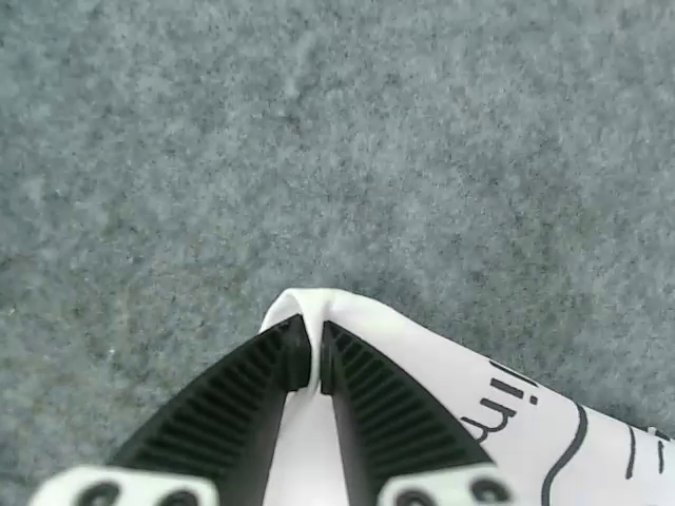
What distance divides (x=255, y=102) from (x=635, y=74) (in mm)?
144

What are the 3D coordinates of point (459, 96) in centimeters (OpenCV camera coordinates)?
(4.5, -5.4, 17.1)

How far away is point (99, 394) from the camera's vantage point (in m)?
0.16

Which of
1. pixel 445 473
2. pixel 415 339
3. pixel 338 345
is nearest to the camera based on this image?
pixel 445 473

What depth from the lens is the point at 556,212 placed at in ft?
0.59

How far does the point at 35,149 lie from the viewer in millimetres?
149

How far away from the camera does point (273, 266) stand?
0.17m

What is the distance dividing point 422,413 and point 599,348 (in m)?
0.13

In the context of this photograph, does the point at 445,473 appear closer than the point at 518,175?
Yes

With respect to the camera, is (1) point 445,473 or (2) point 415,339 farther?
(2) point 415,339

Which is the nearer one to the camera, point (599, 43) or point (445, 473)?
point (445, 473)

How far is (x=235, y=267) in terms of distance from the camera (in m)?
0.16

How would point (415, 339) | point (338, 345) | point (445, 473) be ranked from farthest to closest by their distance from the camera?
1. point (415, 339)
2. point (338, 345)
3. point (445, 473)

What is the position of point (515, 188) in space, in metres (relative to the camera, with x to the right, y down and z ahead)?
(0.067, -0.023, 0.177)

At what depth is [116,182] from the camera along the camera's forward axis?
6.08 inches

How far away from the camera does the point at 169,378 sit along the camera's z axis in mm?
162

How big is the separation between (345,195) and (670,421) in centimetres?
16.6

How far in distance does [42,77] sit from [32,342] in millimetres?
83

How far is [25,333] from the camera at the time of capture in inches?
6.06

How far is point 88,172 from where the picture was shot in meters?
0.15

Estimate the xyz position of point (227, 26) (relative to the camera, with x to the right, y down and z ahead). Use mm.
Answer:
(-34, -72, 156)

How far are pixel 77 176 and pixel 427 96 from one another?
0.392 feet
